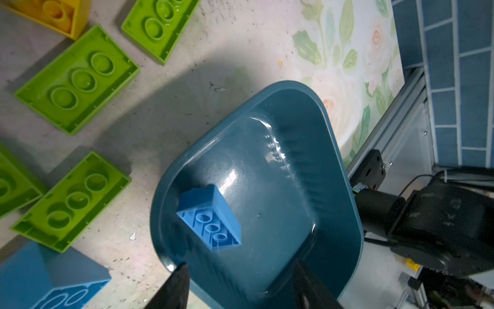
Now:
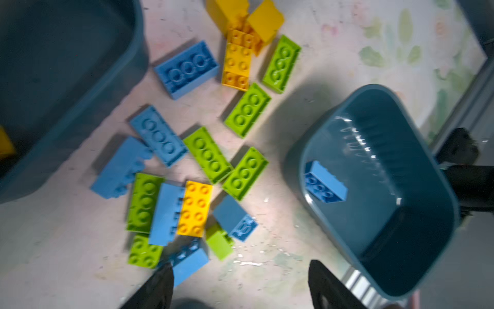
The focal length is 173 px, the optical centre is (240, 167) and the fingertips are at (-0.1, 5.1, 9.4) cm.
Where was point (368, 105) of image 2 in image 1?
[291, 110]
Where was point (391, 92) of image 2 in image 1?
[318, 98]
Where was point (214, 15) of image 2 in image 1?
out of view
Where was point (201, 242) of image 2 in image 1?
out of view
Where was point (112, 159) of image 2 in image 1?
out of view
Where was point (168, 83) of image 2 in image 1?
out of view
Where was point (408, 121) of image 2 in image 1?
[331, 137]
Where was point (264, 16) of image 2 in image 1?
out of view
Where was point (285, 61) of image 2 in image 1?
[173, 8]
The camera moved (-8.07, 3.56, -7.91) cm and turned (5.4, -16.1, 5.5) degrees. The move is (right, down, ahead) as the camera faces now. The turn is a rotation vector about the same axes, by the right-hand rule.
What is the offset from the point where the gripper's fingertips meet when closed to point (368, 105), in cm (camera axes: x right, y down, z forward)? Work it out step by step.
Match in image 1: (291, 110)
Lens distortion: small
Corrected for the turn = (291, 110) rotated by (-5.4, 16.1, -5.5) degrees = (342, 114)
Disparity in x = 342 - 368 = -26 px
Pixels from centre = 342 - 240 = 102 px
Depth = (focal length * move right - pixels from centre * move ahead) / disparity = (173 * (-8.07) - 102 * (-7.91)) / (-26) = (-1396.11 - (-806.82)) / (-26) = -589.29 / (-26) = 22.7 cm
Right of the camera ~ 16.7 cm
Down from the camera ~ -7.7 cm
Offset = (right, down, depth) - fingertips = (16.7, -7.7, 22.7) - (-0.1, 5.1, 9.4) = (16.8, -12.8, 13.3) cm
Between the fingers? no
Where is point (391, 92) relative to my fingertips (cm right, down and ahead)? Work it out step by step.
Match in image 1: (318, 98)
Lens distortion: small
Corrected for the turn = (318, 98) rotated by (-5.4, 16.1, -5.5) degrees = (374, 95)
Disparity in x = 374 - 391 = -17 px
Pixels from centre = 374 - 240 = 134 px
Depth = (focal length * move right - pixels from centre * move ahead) / disparity = (173 * (-8.07) - 134 * (-7.91)) / (-17) = (-1396.11 - (-1059.94)) / (-17) = -336.17 / (-17) = 19.8 cm
Right of the camera ~ 17.2 cm
Down from the camera ~ -8.0 cm
Offset = (right, down, depth) - fingertips = (17.2, -8.0, 19.8) - (-0.1, 5.1, 9.4) = (17.3, -13.1, 10.4) cm
Between the fingers? no
